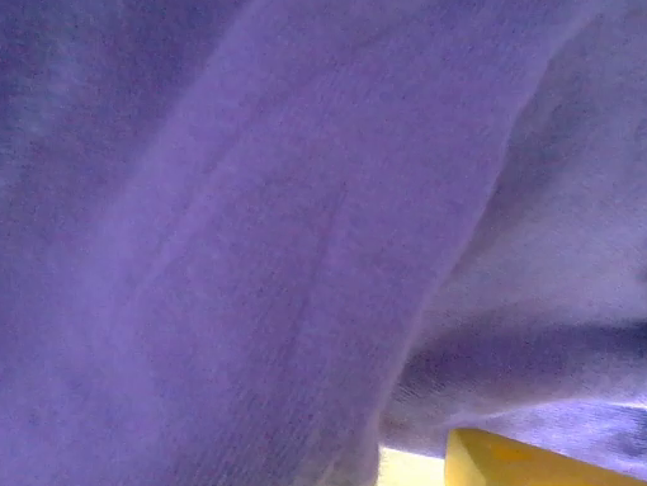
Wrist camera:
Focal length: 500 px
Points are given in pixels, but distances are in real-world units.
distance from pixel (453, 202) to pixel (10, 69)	6.4 cm
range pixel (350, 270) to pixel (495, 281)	2.9 cm
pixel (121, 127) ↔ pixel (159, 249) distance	1.8 cm
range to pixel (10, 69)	6.8 cm
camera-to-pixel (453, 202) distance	7.4 cm
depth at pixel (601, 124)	8.0 cm
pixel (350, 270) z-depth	7.1 cm
